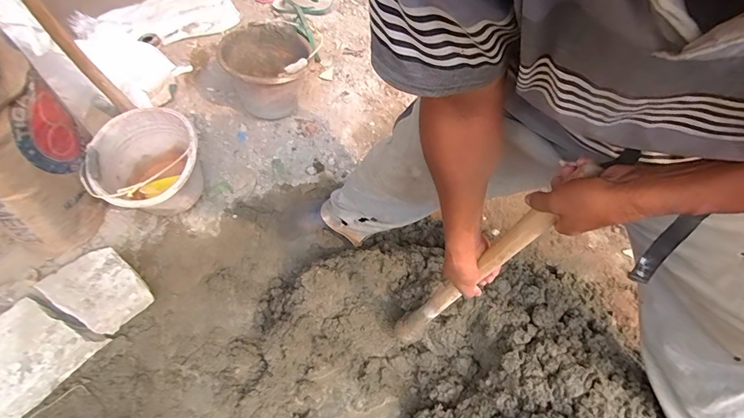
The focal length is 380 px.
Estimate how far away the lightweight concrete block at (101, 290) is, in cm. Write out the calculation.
Edges: (61, 311), (125, 261)
True size ≈ 19.3 cm
Size in the image = √((125 − 61)² + (311 − 261)²) = 81 px
Distance from the camera = focal length × true size / size in the image = 380 × 19.3 / 81 = 90.5 cm
